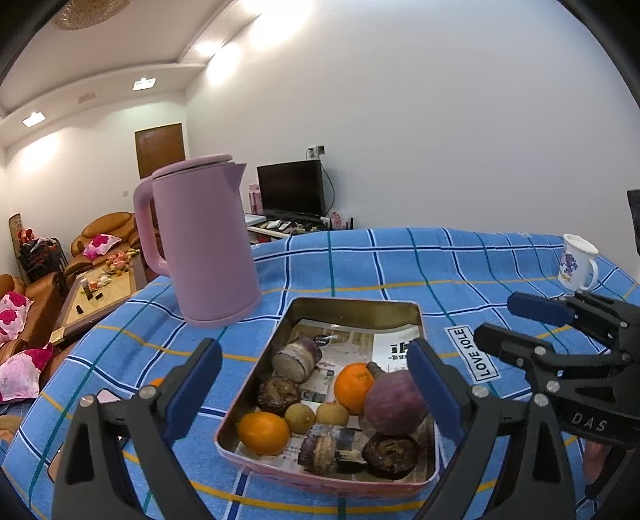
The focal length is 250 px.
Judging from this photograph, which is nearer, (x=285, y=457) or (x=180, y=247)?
(x=285, y=457)

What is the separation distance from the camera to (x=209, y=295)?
0.308m

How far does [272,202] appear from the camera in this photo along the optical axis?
2173 mm

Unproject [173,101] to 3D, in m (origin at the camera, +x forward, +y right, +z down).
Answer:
(2.995, -2.481, -3.061)

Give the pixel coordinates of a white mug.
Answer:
[576,262]

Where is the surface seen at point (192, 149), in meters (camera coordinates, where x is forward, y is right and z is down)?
(3.372, -2.038, -2.090)

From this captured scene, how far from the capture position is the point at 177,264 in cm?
29.1

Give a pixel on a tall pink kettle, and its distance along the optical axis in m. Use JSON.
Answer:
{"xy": [202, 240], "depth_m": 0.281}

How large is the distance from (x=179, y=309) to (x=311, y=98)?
6.389 feet

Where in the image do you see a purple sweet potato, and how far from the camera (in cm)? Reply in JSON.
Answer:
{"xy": [394, 402], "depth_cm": 13.2}

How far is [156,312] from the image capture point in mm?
326

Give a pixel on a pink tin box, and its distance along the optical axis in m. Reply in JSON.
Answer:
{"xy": [356, 310], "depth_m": 0.283}

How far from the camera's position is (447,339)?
0.258 m

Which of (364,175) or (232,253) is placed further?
(364,175)

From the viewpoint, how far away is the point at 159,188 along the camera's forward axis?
9.76 inches

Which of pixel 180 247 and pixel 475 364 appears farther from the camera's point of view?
pixel 180 247

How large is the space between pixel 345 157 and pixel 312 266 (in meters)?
1.497

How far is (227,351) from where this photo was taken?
0.274 m

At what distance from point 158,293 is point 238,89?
282.6 cm

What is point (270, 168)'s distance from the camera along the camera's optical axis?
2.001 meters

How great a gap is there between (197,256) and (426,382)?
0.940 feet
